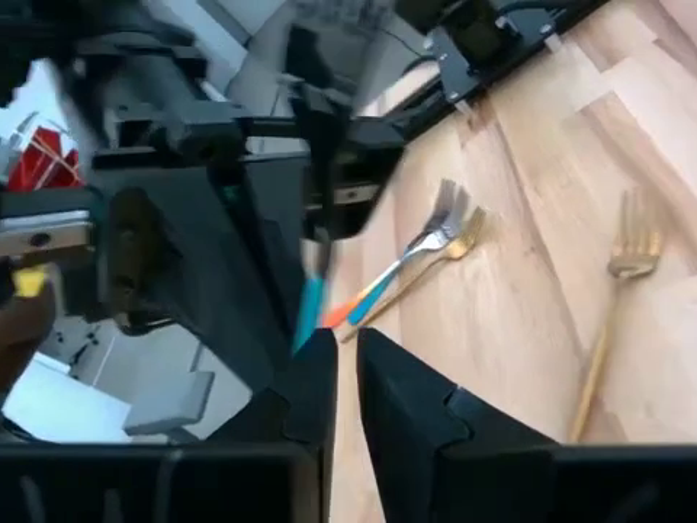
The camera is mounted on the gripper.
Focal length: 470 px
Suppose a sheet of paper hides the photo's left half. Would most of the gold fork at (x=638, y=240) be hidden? no
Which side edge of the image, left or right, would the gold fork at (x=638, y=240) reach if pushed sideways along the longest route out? left
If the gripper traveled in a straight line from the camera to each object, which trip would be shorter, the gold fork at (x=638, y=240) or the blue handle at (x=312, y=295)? the blue handle
